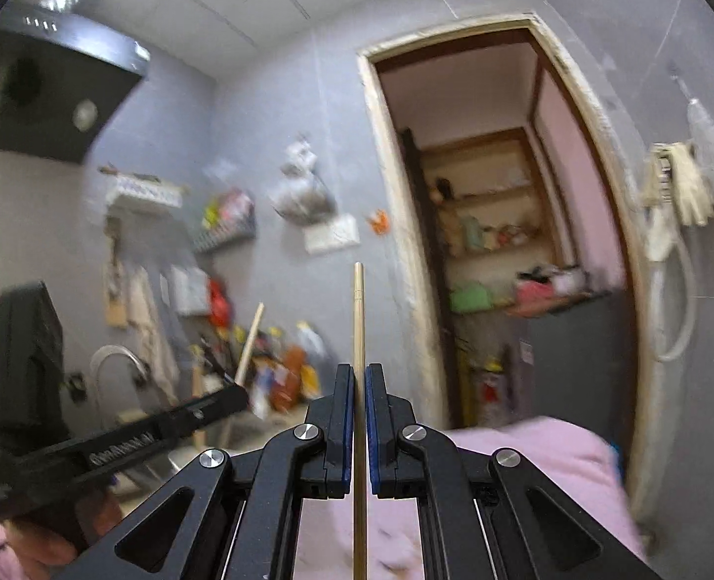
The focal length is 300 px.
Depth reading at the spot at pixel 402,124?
2048mm
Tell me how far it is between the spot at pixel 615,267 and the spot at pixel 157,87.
2165mm
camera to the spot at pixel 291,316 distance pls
984mm
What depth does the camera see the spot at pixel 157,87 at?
870mm
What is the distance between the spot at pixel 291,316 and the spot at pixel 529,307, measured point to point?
1038mm
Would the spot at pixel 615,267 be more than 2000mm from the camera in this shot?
no
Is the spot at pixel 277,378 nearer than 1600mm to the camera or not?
yes
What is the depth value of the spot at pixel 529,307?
1231mm
